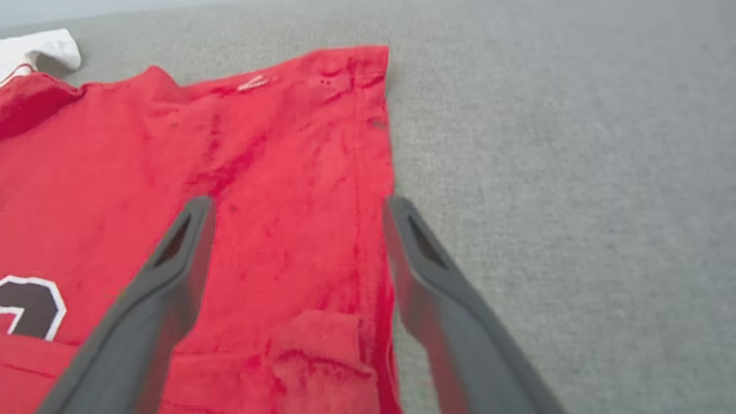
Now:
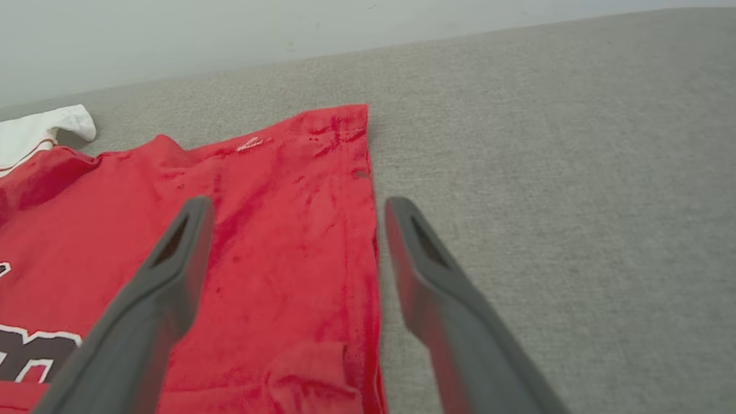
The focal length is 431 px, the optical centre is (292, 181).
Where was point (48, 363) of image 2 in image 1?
[18, 311]
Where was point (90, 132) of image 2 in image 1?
[74, 60]
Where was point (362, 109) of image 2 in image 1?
[382, 51]
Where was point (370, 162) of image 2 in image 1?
[387, 112]
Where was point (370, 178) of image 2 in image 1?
[386, 130]
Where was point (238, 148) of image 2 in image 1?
[239, 87]
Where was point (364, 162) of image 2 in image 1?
[380, 111]
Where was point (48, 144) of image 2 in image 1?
[26, 70]
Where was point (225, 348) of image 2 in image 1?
[218, 308]
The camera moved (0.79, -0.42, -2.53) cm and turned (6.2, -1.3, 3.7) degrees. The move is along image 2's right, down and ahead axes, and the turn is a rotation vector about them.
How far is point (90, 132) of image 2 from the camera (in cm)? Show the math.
Same point in image 1: (74, 60)
Lens distortion: small
With the camera's turn undone = (74, 60) rotated by (-6.2, 1.3, -3.7) degrees = (85, 123)
Parallax in y = 123 - 132 = -9 px, too small to triangulate
Estimated depth ≈ 36.1 cm
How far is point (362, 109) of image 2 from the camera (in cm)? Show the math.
Same point in image 1: (382, 51)
Lens distortion: small
With the camera's turn undone = (382, 51) rotated by (-6.2, 1.3, -3.7) degrees = (383, 94)
Parallax in x = 383 - 362 = 21 px
Pixels from centre = 383 - 292 = 91 px
Depth = (focal length · move right - pixels from centre · move ahead) / parallax = (431 · 0.79 - 91 · (-2.53)) / 21 = (340.49 - (-230.23)) / 21 = 570.72 / 21 = 27.2 cm
